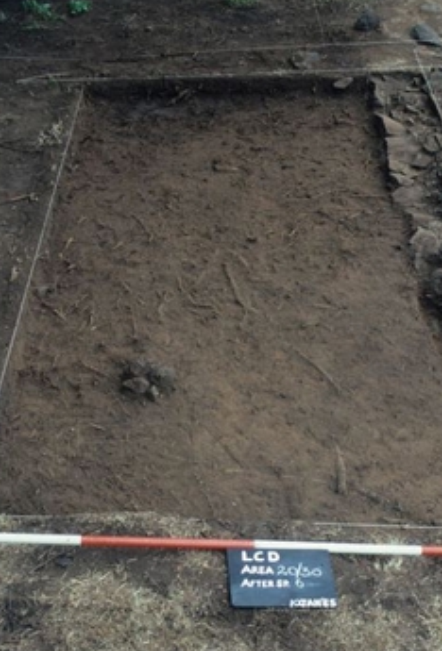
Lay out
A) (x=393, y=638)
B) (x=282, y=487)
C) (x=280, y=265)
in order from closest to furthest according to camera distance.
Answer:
(x=393, y=638) < (x=282, y=487) < (x=280, y=265)

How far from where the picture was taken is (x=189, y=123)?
23.0ft

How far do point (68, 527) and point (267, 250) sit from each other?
265 centimetres

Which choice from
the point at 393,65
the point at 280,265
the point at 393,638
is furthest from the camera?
the point at 393,65

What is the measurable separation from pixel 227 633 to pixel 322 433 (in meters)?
1.49

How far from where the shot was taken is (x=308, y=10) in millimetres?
8095

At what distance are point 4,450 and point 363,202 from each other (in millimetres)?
3043

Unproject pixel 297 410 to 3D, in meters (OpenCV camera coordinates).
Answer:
(0.39, 0.44, 4.67)

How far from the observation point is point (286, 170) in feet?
21.5

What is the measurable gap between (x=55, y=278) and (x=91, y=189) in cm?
101

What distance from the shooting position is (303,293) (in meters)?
5.48

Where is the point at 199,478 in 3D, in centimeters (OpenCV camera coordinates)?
(-10, 71, 424)

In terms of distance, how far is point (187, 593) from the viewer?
11.1 ft

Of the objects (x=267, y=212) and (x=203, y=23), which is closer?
(x=267, y=212)

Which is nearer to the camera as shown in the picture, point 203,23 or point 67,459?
point 67,459

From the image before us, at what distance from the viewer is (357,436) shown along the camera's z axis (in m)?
4.49

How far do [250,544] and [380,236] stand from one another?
113 inches

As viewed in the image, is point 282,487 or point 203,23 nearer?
point 282,487

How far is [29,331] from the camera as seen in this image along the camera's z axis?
5203mm

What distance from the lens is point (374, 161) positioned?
21.5 ft

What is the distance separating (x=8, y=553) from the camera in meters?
3.58

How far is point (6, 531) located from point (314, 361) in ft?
6.51

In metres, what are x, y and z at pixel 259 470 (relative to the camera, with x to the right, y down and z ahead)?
(0.18, 0.69, 4.29)
